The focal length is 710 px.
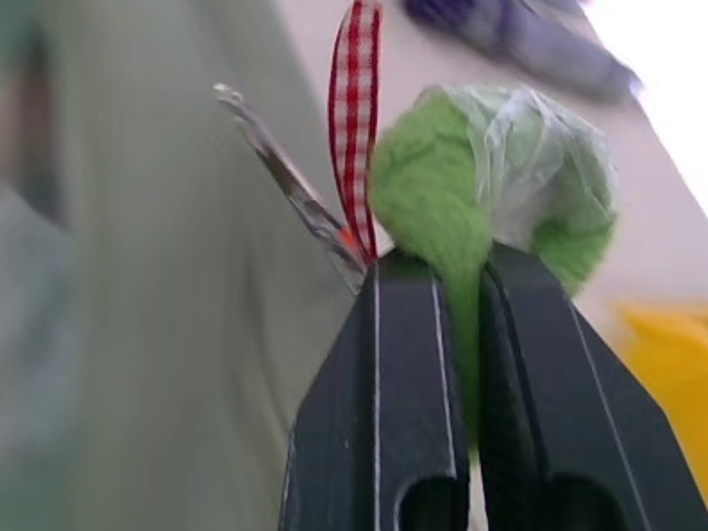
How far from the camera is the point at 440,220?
85 millimetres

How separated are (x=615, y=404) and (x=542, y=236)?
51 mm

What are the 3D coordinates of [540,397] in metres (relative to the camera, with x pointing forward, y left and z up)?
(0.065, -0.017, -0.012)

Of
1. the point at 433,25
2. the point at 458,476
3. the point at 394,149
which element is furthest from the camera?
the point at 433,25

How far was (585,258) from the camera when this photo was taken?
11.1 centimetres

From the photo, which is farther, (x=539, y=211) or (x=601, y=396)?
(x=539, y=211)

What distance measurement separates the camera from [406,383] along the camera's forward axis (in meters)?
0.065

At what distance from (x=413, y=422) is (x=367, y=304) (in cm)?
1.6

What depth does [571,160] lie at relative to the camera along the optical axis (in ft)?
0.342

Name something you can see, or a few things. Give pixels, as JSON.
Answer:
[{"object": "red-checked ribbon", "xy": [354, 117]}]

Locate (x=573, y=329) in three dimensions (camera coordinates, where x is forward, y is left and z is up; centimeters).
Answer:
(7.2, -2.2, -0.6)

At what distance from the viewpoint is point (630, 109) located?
2.121 feet

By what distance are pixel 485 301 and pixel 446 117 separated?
0.096 feet

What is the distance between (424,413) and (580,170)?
0.057 metres

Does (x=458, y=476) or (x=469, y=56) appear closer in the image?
(x=458, y=476)

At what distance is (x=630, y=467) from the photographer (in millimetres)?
61

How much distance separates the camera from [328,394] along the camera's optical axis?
6.6cm

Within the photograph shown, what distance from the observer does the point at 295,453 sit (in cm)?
6.2
